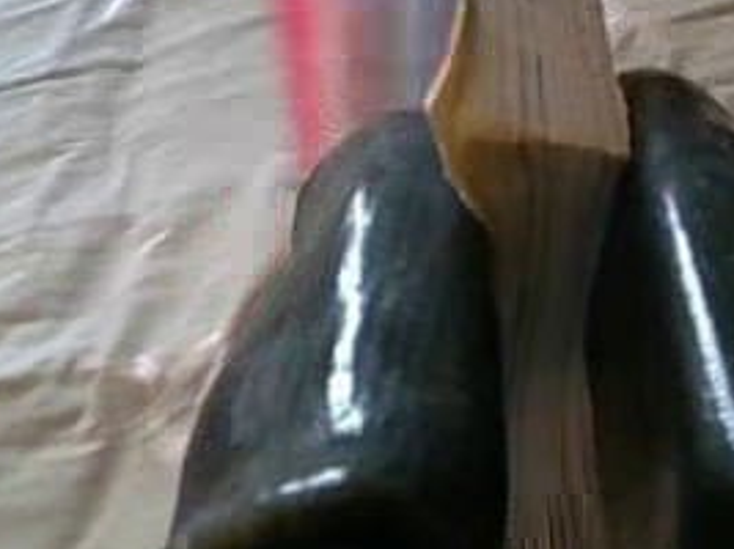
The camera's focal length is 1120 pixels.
Prompt: Work out how far the surface at (119,245) is from the camera's viewpoint. No need to be exact. Answer in a sentence.
Response: The camera is 0.57 meters from the surface at (119,245).

Prompt: At what distance from the camera does the surface at (141,448) appear? No need to be exact. Answer in a sentence.
Response: I'd say 0.49 meters.

Prompt: Does the gap between the lens and the surface at (122,9) exceed 0.3 meters?
Response: Yes

Prompt: The surface at (111,385) is how far from the camera? No need to be exact. Tell me briefly.
Response: About 0.51 meters.

Prompt: Is the surface at (438,141) more remote from the camera than the surface at (696,67)?
Response: No

Prompt: How far from the camera would you say the surface at (4,146) is? No need to be exact. Tell me briefly.
Response: Roughly 0.65 meters from the viewpoint.

Prompt: Tell me the distance between the surface at (141,448) and the surface at (4,146). No need to be exact. Tell me briefly.
Response: ~0.25 meters

